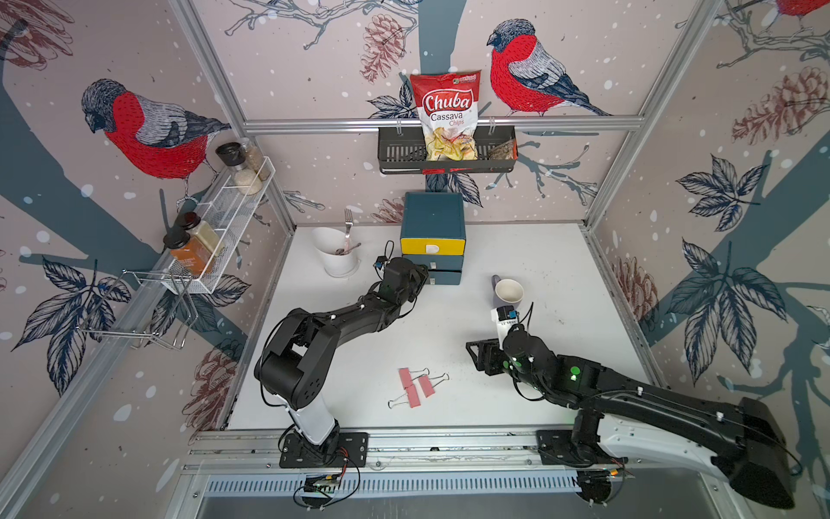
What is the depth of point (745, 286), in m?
0.672
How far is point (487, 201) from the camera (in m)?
1.221
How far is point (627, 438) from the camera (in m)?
0.591
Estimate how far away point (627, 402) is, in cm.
49.8
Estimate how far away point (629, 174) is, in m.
1.041
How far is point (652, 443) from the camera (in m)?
0.553
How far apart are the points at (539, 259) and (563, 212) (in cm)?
25.5
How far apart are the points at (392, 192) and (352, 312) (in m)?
0.672
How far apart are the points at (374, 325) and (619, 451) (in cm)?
53.2
